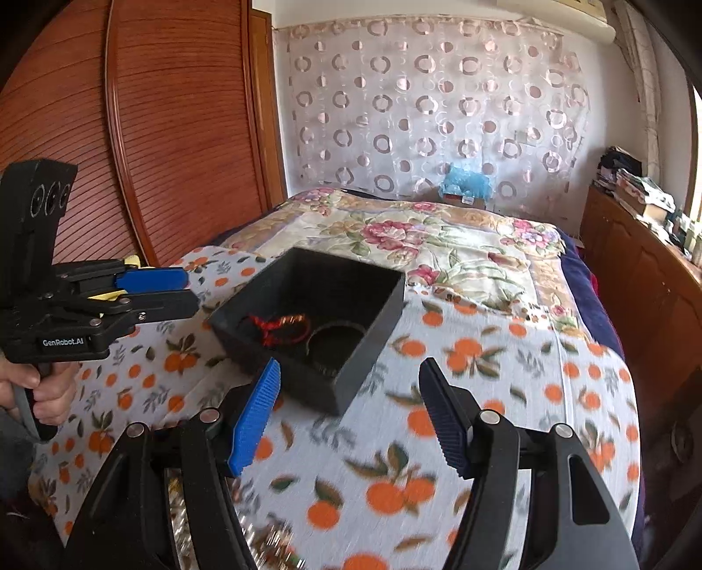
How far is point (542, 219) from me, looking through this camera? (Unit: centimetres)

155.6 centimetres

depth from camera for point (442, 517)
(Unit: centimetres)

12.3 centimetres

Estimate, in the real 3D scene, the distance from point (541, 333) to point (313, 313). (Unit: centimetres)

24.7 centimetres

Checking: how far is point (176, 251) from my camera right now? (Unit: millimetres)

883 millimetres

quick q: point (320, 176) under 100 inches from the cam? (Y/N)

Y

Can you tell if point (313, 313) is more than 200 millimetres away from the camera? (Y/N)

Y

